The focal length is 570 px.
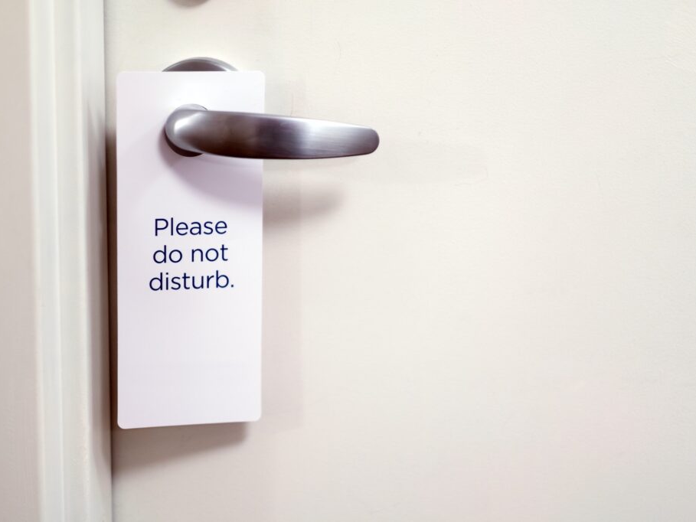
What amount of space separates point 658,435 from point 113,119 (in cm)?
40

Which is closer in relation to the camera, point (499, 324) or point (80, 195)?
point (80, 195)

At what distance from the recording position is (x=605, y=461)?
381mm

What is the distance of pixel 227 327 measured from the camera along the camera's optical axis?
33 cm

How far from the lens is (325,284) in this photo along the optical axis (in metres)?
0.35

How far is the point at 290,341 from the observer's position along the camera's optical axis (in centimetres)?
35

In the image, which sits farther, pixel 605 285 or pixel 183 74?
pixel 605 285

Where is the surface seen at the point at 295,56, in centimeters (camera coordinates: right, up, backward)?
(-3, 12, -33)

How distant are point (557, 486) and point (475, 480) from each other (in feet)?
0.19

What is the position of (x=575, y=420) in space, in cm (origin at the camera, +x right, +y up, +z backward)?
(15, -11, -38)

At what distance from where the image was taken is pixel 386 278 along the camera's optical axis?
1.16ft

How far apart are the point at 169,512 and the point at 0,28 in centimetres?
28

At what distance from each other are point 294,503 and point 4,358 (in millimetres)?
189

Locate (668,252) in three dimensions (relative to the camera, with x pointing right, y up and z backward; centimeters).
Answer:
(21, 1, -37)

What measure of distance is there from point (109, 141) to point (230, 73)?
0.08 meters

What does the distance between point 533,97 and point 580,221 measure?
0.09 meters

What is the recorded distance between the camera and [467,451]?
37 cm

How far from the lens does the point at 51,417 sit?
294mm

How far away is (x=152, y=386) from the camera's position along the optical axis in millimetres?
324

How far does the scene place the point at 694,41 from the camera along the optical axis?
356mm
